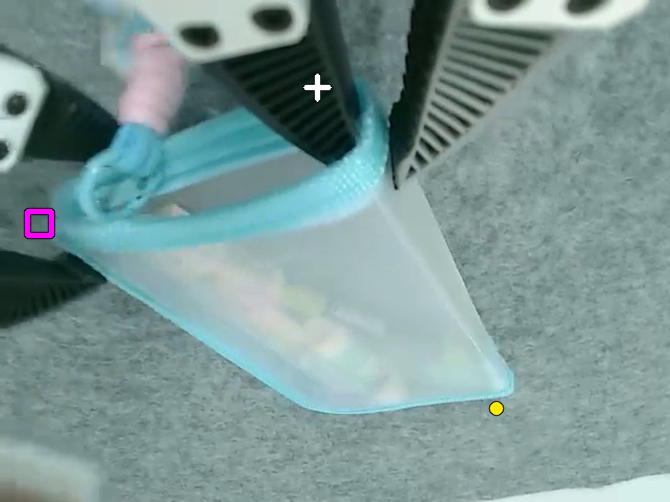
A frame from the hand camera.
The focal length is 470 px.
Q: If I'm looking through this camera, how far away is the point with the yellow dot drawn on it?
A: 31.2 cm.
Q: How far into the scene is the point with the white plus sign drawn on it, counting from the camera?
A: 8.9 cm.
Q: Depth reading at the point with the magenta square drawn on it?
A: 22.7 cm.
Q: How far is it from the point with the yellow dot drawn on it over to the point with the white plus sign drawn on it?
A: 28.3 cm.
